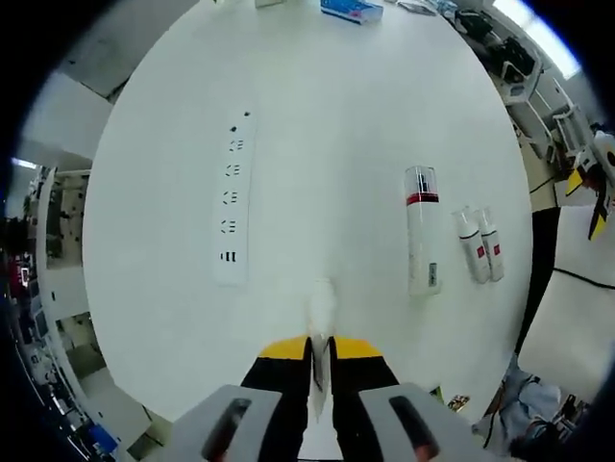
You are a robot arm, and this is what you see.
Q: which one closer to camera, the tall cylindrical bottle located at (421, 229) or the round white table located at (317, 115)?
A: tall cylindrical bottle
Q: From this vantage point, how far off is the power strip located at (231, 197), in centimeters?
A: 26.5
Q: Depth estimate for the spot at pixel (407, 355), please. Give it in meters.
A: 0.259
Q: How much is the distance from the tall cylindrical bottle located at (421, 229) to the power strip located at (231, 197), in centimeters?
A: 25.7
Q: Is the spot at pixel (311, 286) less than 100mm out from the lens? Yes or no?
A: No.
